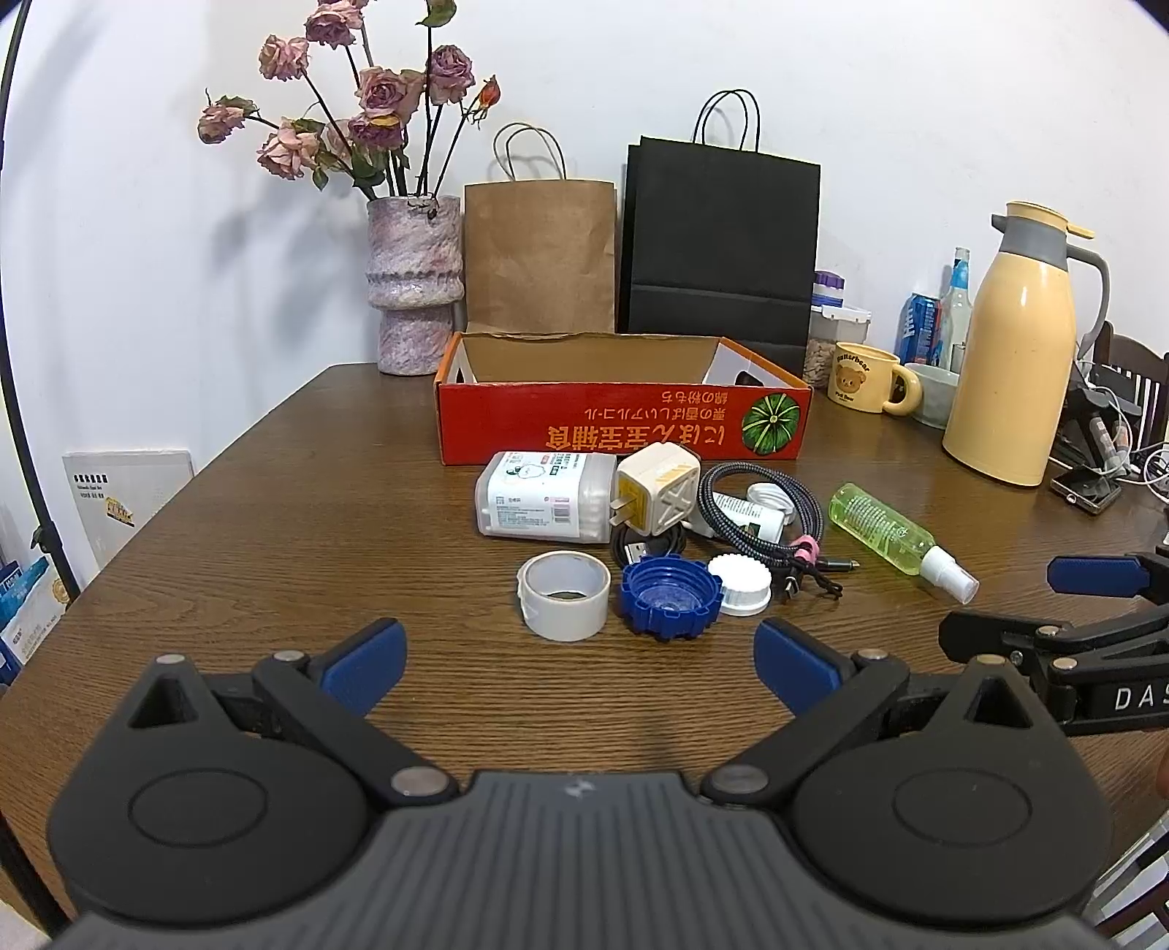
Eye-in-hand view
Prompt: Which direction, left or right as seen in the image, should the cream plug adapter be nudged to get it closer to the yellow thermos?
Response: Right

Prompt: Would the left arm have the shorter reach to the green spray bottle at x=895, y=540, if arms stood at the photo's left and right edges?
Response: No

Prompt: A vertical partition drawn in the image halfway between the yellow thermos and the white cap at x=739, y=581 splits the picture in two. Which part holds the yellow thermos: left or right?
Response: Right

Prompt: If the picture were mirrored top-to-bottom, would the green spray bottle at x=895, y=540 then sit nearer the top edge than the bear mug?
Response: Yes

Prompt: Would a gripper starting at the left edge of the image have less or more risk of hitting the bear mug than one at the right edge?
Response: Less

